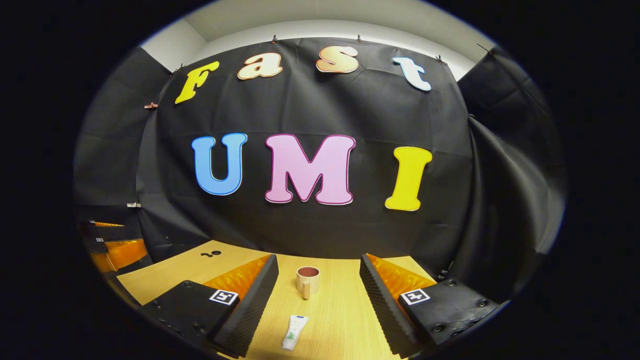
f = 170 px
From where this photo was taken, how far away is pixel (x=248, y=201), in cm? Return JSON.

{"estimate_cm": 69.5}

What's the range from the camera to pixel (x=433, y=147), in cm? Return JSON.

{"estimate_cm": 62.1}

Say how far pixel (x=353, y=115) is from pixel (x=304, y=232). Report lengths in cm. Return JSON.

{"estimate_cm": 60.6}

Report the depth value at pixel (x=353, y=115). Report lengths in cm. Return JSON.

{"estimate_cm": 64.5}

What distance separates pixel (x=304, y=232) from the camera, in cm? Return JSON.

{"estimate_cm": 70.7}

